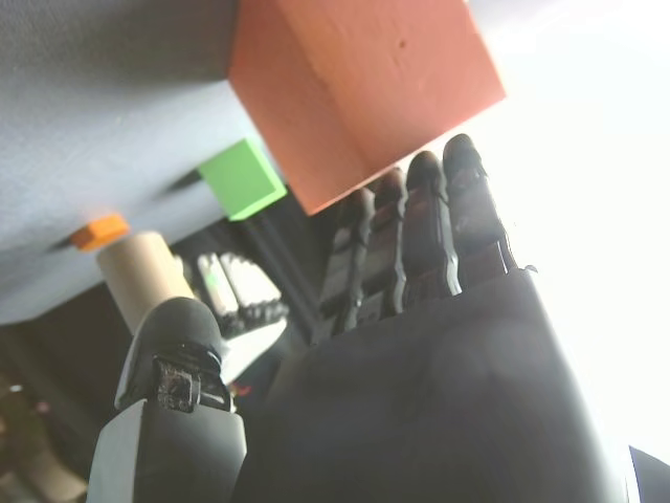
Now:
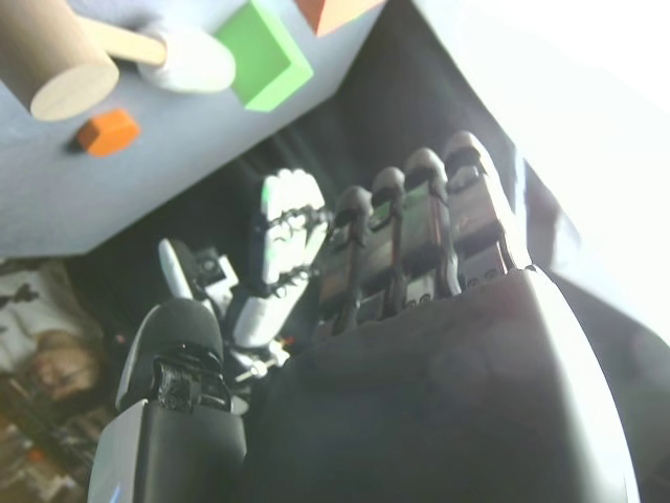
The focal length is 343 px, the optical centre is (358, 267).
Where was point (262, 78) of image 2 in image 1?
[248, 198]
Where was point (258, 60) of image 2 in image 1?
[246, 184]
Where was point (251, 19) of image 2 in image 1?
[244, 153]
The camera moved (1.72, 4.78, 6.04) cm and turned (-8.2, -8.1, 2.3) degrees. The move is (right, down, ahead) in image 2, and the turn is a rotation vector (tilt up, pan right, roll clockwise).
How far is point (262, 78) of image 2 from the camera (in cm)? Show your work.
In image 1: (248, 198)
Lens distortion: small
Without the rotation = (248, 198) rotated by (8.2, 8.1, -2.3) degrees = (293, 152)
Parallax in y = 152 − 78 = 74 px
Pixels from centre = 152 − 267 = -115 px
Depth = (focal length × move down − pixels from centre × move ahead) ÷ parallax = (343 × 4.78 − (-115) × 6.04) ÷ 74 = (1639.54 − (-694.6)) ÷ 74 = 2334.14 ÷ 74 = 31.5 cm
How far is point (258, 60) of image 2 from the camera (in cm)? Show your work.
In image 1: (246, 184)
Lens distortion: small
Without the rotation = (246, 184) rotated by (8.2, 8.1, -2.3) degrees = (290, 138)
Parallax in y = 138 − 60 = 78 px
Pixels from centre = 138 − 267 = -129 px
Depth = (focal length × move down − pixels from centre × move ahead) ÷ parallax = (343 × 4.78 − (-129) × 6.04) ÷ 78 = (1639.54 − (-779.16)) ÷ 78 = 2418.7 ÷ 78 = 31.0 cm
